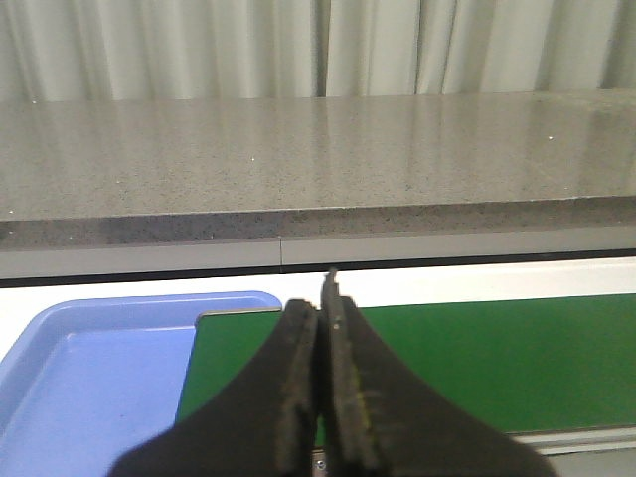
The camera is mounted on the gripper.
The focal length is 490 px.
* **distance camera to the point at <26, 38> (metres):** 1.079
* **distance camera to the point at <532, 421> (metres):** 0.343
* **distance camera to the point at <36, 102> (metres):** 1.138
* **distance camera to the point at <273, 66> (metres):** 1.197
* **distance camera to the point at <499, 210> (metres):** 0.624
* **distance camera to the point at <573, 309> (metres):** 0.454
